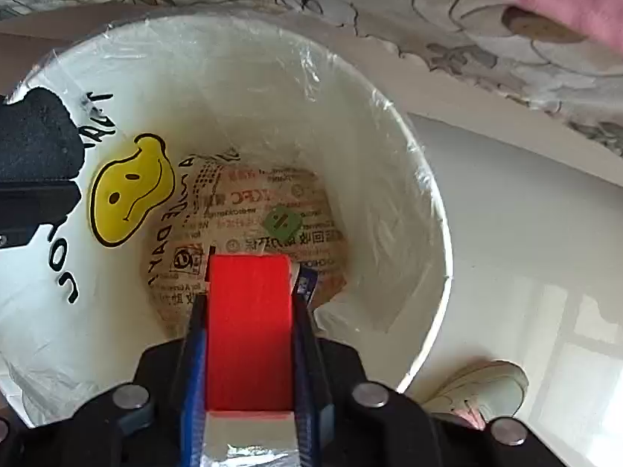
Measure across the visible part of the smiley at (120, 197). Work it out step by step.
Real span ≈ 8.7 cm
Endpoints: (91, 227), (166, 152)
Span in pixels = √((166 − 91)² + (227 − 152)²) = 106 px
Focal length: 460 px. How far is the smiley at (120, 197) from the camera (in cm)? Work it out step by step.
Depth = focal length × real span ÷ span in pixels = 460 × 8.7 ÷ 106 = 37.8 cm
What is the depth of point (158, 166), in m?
0.370
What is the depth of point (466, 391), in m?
0.395
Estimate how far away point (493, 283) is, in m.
0.445
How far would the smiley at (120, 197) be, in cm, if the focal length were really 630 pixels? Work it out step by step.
Depth = focal length × real span ÷ span in pixels = 630 × 8.7 ÷ 106 = 51.7 cm
